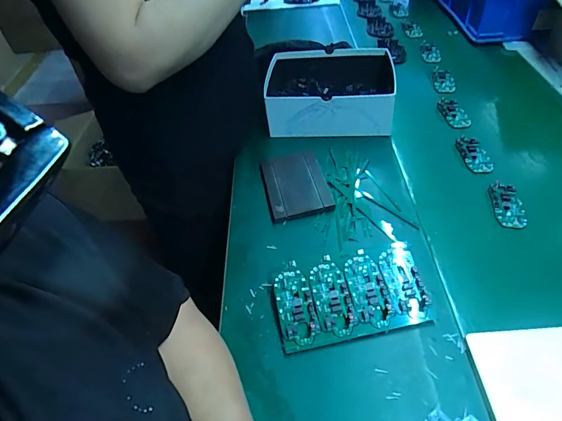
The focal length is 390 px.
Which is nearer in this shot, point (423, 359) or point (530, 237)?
point (423, 359)

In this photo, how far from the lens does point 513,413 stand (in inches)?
15.74

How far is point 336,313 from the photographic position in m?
0.48

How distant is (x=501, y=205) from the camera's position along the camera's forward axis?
61.8cm

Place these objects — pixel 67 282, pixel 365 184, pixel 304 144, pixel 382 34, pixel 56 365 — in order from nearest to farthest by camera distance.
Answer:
pixel 56 365, pixel 67 282, pixel 365 184, pixel 304 144, pixel 382 34

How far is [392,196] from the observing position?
60.9cm

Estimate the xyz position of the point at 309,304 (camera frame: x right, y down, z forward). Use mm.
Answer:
(36, 116, 484)

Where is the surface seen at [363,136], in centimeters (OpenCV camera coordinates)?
(15.3, -13.7, 71.7)

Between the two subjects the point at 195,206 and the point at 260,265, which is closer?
the point at 260,265

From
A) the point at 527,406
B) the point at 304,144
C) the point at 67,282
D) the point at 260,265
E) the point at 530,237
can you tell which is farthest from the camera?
the point at 530,237

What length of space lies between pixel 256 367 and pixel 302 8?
3.180 feet

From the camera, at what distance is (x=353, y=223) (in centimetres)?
58.7

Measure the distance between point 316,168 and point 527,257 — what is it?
0.60m

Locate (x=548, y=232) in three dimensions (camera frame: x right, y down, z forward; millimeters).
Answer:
(626, 52, 890)

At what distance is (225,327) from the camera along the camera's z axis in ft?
1.63

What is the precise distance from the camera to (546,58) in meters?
1.02

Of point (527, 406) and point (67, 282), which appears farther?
point (527, 406)

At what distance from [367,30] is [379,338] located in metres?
0.86

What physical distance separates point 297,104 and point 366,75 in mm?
184

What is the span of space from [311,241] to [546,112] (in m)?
0.67

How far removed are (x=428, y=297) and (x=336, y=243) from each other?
0.15 meters

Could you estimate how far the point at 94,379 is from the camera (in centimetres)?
24.1

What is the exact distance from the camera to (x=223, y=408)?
14.55 inches
